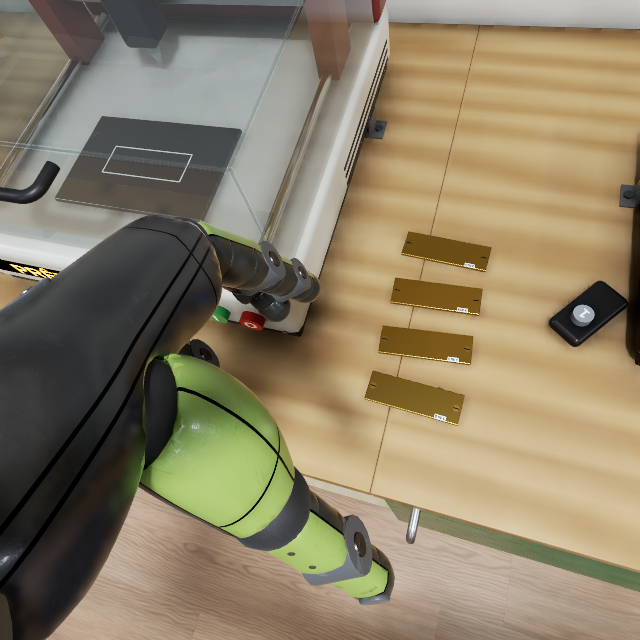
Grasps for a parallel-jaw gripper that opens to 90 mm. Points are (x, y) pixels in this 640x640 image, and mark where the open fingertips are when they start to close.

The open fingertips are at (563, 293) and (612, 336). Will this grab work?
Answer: Yes

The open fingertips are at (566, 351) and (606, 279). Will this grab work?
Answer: Yes

